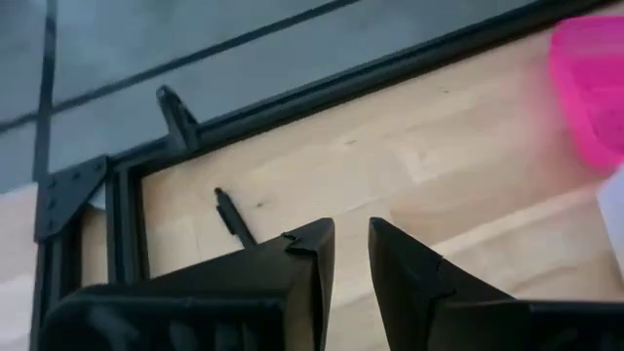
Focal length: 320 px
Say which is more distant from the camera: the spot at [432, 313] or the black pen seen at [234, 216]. black pen seen at [234, 216]
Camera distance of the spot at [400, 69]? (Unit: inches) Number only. 11.1
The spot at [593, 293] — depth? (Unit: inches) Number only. 7.8
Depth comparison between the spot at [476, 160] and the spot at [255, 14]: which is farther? spot at [255, 14]
